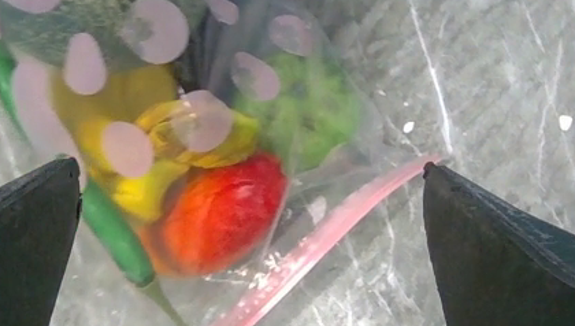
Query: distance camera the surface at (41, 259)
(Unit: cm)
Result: 12.8
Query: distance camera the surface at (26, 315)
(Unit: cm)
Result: 12.1
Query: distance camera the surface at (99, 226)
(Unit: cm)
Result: 28.1
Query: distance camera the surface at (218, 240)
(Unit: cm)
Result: 29.6
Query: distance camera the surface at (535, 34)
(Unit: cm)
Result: 39.8
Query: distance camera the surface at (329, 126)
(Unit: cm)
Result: 32.3
